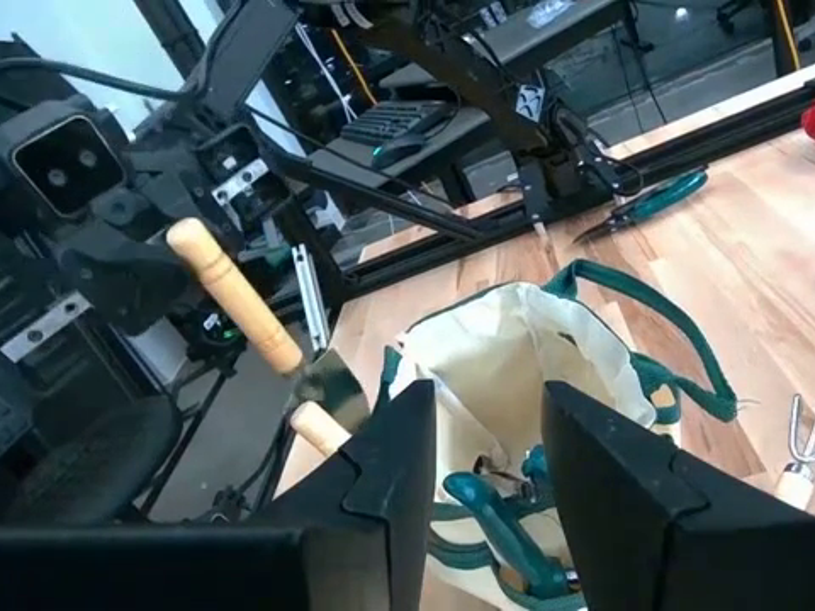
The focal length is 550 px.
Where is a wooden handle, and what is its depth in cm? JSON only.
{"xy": [191, 240], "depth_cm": 24.7}
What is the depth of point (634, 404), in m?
0.244
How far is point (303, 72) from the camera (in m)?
3.481
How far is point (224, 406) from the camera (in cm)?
270.3
